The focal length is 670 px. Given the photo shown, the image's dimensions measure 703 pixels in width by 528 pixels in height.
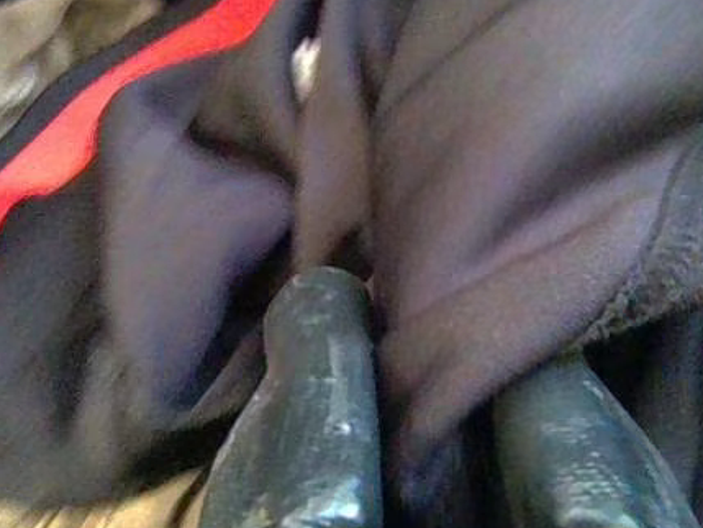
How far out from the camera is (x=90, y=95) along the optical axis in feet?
0.51

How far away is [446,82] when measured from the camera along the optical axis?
87mm

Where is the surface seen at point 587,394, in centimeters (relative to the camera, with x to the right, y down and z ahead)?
(2.2, 1.2, 6.3)

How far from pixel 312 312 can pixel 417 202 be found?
20mm

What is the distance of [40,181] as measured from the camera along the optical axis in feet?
0.49

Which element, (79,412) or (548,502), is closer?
(548,502)

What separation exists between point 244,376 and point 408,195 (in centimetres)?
4.3

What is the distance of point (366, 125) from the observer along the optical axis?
0.11 meters

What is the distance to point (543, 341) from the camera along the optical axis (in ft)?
0.21

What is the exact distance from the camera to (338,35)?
0.387 ft

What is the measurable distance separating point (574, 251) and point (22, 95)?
0.512ft

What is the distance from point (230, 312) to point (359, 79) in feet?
0.15

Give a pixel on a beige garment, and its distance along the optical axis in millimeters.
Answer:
[5, 68], 172 millimeters

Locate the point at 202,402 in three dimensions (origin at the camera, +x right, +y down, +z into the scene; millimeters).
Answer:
(-23, 21, 105)

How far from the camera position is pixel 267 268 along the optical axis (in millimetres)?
119

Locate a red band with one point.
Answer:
(71,136)

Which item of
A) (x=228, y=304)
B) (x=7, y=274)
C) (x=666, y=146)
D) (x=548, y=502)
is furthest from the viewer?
(x=7, y=274)

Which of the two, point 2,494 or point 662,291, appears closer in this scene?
point 662,291

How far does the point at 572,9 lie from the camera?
0.268ft
